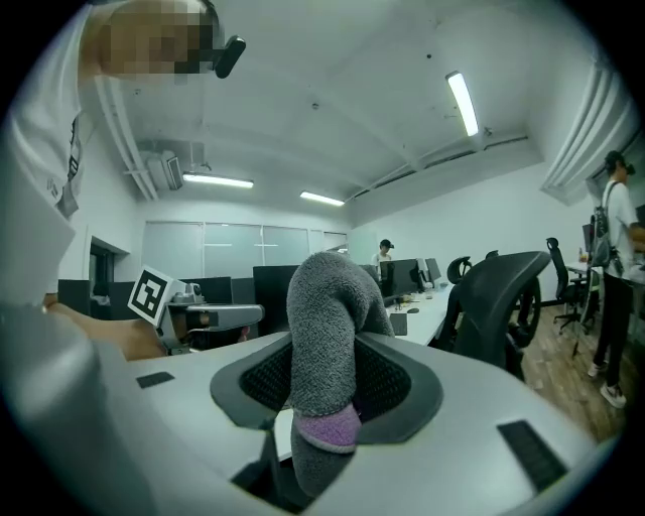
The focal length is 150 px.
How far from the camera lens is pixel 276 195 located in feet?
11.385

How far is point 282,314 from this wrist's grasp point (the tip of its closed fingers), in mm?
562

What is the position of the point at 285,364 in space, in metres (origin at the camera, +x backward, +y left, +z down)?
(-0.076, 0.022, 0.061)

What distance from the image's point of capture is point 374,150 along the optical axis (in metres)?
2.719

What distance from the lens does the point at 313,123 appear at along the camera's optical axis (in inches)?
80.40

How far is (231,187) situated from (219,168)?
513 mm

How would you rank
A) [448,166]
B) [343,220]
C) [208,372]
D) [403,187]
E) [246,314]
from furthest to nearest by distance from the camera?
[343,220] → [403,187] → [448,166] → [246,314] → [208,372]

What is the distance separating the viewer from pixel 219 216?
107.30 inches

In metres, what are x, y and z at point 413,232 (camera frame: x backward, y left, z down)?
(-3.190, -2.059, -0.605)

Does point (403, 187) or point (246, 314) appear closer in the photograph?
point (246, 314)

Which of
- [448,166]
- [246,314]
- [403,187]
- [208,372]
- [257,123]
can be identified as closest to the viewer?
[208,372]

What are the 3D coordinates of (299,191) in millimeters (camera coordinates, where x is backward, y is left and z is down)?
(-3833, 646, -1771)

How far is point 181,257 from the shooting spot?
2251 mm

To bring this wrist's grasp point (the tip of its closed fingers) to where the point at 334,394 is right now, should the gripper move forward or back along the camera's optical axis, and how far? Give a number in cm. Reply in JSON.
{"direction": "back", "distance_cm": 3.9}

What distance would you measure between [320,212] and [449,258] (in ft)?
10.930

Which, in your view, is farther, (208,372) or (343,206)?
(343,206)

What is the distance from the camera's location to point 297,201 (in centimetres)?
377.9

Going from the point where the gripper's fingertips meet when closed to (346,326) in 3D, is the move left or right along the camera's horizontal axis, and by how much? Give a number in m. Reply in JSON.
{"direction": "right", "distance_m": 0.020}

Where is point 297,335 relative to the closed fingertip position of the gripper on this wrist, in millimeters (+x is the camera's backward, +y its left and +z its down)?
(26, 8, -9)

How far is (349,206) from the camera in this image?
4840mm

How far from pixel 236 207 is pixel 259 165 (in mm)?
1035

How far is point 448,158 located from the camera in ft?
8.090

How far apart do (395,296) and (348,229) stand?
3.565 m

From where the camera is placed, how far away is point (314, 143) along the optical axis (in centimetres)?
249.7

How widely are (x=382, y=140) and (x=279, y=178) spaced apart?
8.153 feet

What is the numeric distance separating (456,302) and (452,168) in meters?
3.451
